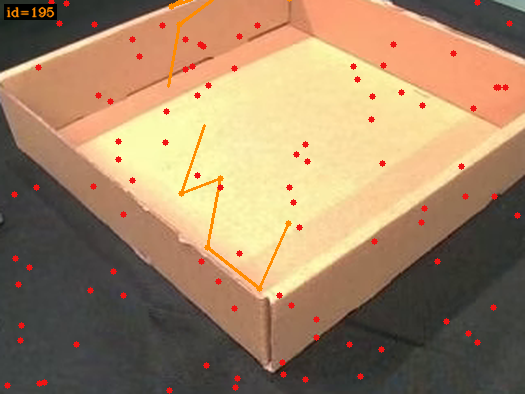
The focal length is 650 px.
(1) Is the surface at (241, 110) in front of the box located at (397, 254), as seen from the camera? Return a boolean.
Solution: False
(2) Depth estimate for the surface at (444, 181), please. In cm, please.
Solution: About 25.3 centimetres.
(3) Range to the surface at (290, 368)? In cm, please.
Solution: About 23.5 centimetres.
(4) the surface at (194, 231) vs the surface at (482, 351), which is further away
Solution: The surface at (194, 231).
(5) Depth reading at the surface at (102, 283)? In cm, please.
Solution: About 26.6 centimetres.
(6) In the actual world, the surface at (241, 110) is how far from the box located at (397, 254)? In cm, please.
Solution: About 14.3 centimetres.
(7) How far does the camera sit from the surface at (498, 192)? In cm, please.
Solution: About 30.3 centimetres.
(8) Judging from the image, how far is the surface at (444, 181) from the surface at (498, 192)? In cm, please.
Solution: About 6.4 centimetres.
